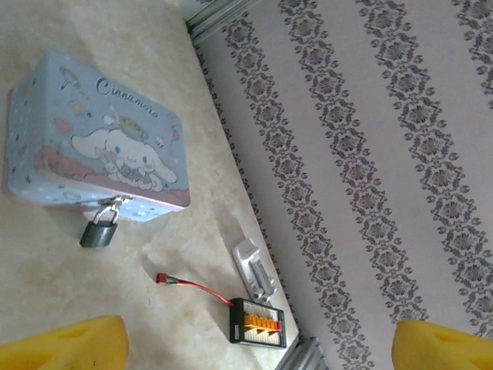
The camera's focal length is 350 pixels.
Would the pale blue tin box located at column 89, row 141 come within reach after the fingertips travel 480 mm straight toward it?
1: No 2: Yes

2

In which horizontal direction must the dark padlock be translated to be centred in the frame?
1: left 2: right

2

fingertips past the dark padlock after moving the gripper 180 mm forward?
1: No 2: Yes

1

The dark padlock stays where it is. Does the pale blue tin box located at column 89, row 141 need to move up or down in the image to get there?
1: down 2: up

1

